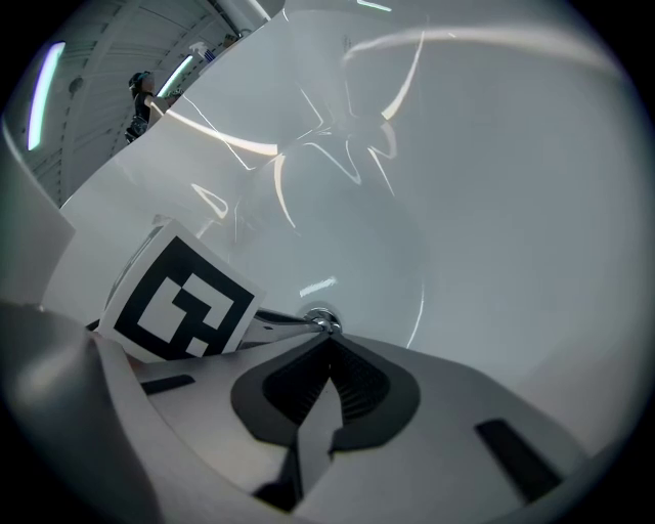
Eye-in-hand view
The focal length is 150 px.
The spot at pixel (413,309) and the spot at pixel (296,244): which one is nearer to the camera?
spot at pixel (413,309)
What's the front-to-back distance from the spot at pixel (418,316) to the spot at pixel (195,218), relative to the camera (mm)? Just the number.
200
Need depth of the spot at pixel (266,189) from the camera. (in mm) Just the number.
444
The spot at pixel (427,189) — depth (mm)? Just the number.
174
